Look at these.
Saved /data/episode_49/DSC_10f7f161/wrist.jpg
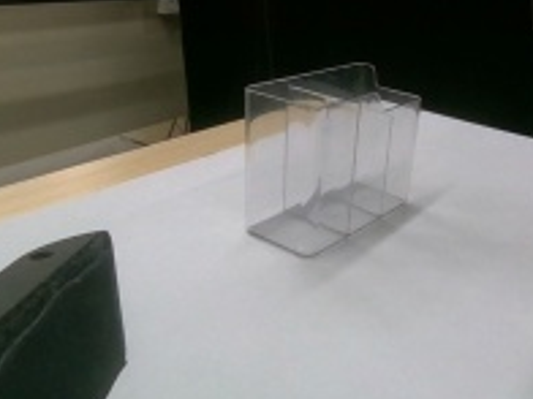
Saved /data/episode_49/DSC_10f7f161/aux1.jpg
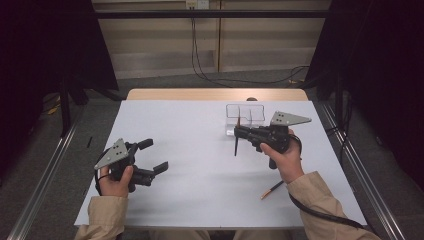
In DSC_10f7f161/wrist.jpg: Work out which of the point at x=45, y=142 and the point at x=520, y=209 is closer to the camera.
Between the point at x=520, y=209 and the point at x=45, y=142, the nearer to the camera turns out to be the point at x=520, y=209.
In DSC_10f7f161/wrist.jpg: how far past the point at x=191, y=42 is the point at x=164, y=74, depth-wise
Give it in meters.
Depth-wise, the point at x=164, y=74 exceeds the point at x=191, y=42 by 0.47 m.
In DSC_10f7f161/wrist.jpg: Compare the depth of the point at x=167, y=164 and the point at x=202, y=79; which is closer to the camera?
The nearer to the camera, of the point at x=167, y=164 and the point at x=202, y=79, is the point at x=167, y=164.
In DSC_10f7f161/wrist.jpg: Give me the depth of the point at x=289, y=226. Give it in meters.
Looking through the camera, the point at x=289, y=226 is about 0.37 m away.
